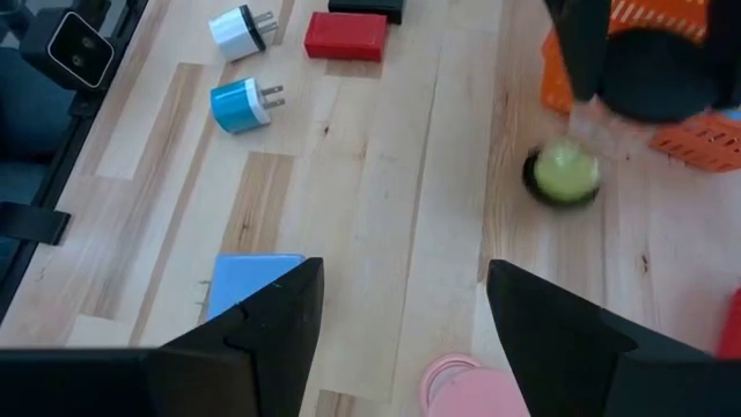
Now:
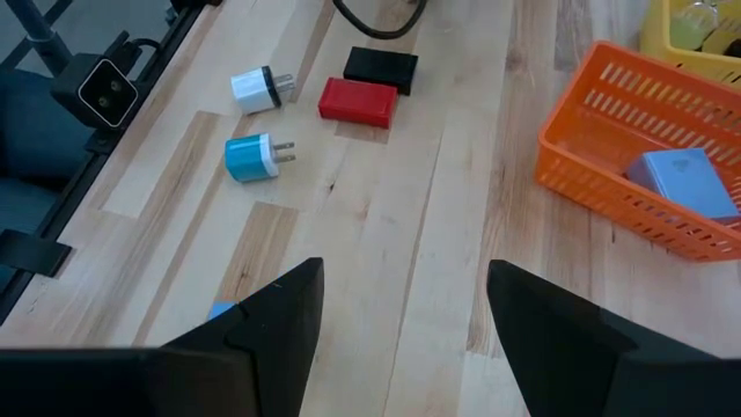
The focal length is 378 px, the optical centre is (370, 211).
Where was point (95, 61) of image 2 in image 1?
[60, 15]
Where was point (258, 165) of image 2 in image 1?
[247, 113]
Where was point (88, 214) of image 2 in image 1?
[82, 181]
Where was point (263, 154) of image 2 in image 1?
[251, 101]
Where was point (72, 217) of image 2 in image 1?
[66, 185]
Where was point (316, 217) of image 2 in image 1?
[313, 161]
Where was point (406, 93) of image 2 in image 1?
[398, 21]
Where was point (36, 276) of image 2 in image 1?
[40, 245]
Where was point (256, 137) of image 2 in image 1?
[241, 83]
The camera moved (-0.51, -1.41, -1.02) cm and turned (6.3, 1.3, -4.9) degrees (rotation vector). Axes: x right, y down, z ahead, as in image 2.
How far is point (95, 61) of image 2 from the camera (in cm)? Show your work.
Same point in image 1: (60, 15)
Lens distortion: small
Corrected for the turn = (60, 15) rotated by (-6.3, -1.3, 4.9) degrees = (78, 37)
Parallax in y = 37 - 61 = -24 px
Pixels from centre = 37 - 211 = -174 px
Depth = (focal length * move down - pixels from centre * move ahead) / parallax = (378 * (-1.41) - (-174) * (-1.02)) / (-24) = (-532.98 - 177.48) / (-24) = -710.46 / (-24) = 29.6 cm
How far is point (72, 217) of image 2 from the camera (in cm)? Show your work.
Same point in image 1: (66, 185)
Lens distortion: small
Corrected for the turn = (66, 185) rotated by (-6.3, -1.3, 4.9) degrees = (55, 200)
Parallax in x = 55 - 72 = -17 px
Pixels from centre = 55 - 370 = -315 px
Depth = (focal length * move right - pixels from centre * move ahead) / parallax = (378 * (-0.51) - (-315) * (-1.02)) / (-17) = (-192.78 - 321.3) / (-17) = -514.08 / (-17) = 30.2 cm
